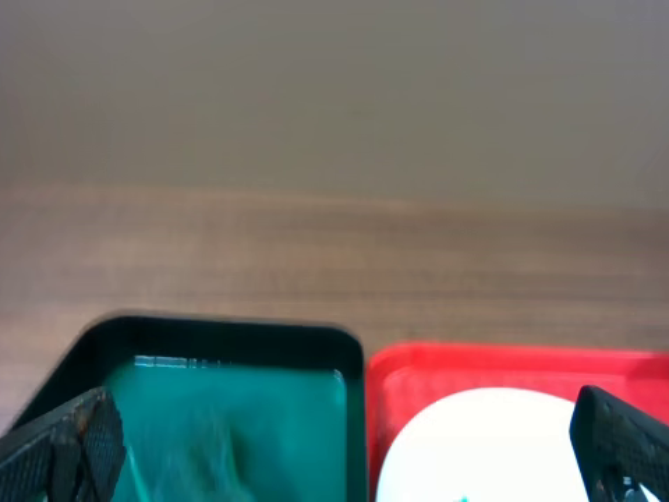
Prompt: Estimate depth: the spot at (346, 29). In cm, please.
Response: 50

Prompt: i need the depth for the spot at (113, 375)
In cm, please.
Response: 32

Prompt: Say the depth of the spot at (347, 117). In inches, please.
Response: 22

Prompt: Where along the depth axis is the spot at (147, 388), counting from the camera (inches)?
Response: 12

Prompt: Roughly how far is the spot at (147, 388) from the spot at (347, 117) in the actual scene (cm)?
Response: 38

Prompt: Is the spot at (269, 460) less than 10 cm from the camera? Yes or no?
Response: no

